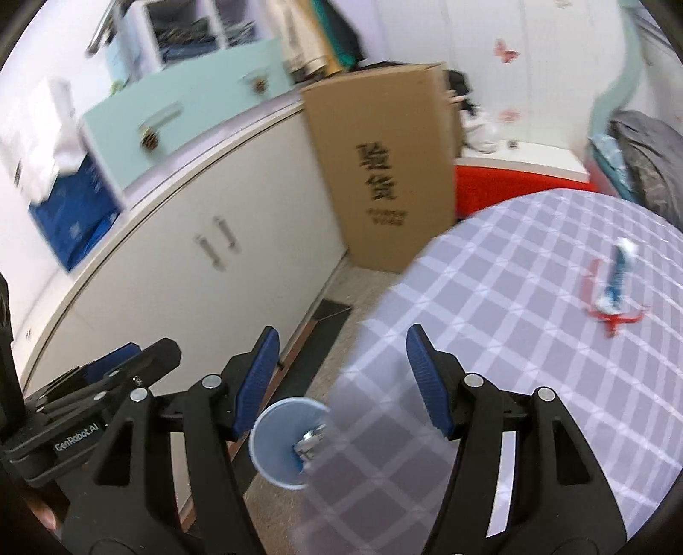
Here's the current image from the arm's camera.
* **foreground pick, pixel (239, 389) vs the checked desk at pixel (512, 341):** Pixel (239, 389).
* **sensor-to-pixel (317, 305) distance:** 114.0 cm.
* **depth at pixel (437, 302):** 19.5 cm.
* **real distance pixel (437, 302) to the checked desk at pixel (512, 341):** 6.8 cm.
* **est. distance pixel (264, 262) to pixel (164, 303):** 35.3 cm.
* **relative depth pixel (264, 262) wrt pixel (223, 145):** 18.6 cm.
* **camera distance difference pixel (214, 95) vs pixel (164, 303):** 8.2 cm.
* **pixel (317, 305) to pixel (239, 389) straight line:** 107.9 cm.
